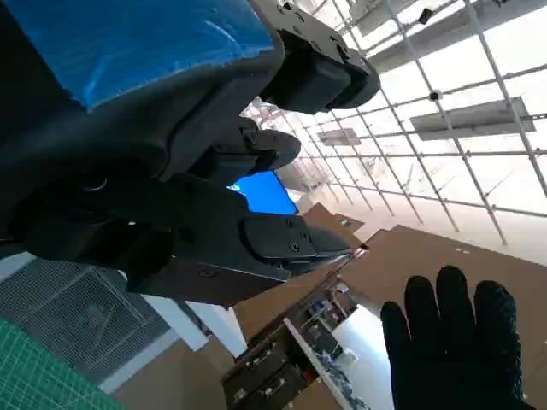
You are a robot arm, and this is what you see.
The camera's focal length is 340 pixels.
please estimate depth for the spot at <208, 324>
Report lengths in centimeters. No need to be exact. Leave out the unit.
96
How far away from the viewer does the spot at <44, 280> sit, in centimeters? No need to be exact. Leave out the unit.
109
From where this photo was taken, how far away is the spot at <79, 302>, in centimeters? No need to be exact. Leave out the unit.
112
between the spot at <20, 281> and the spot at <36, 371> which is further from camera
spot at <20, 281>
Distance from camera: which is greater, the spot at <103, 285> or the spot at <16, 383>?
spot at <103, 285>
